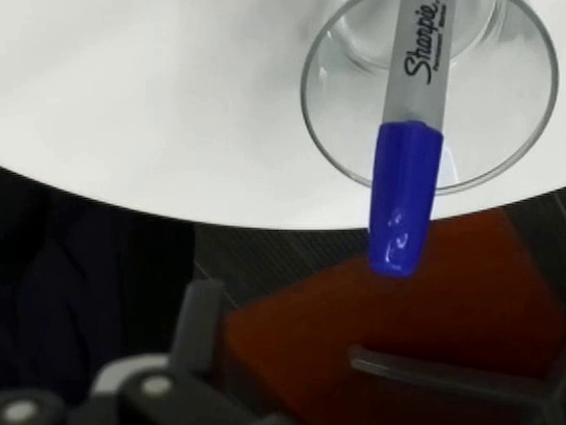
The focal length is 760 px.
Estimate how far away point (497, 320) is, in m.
1.49
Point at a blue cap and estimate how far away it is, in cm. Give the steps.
Location: (410, 143)
Endpoints: (389, 275), (413, 121)
Span in pixels = sqrt((413 - 389)**2 + (275 - 121)**2) = 156 px
Physical span ~ 5.3 cm
Depth = focal length * physical span / span in pixels = 760 * 5.3 / 156 = 25.8 cm
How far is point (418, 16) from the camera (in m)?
0.28
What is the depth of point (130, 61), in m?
0.35
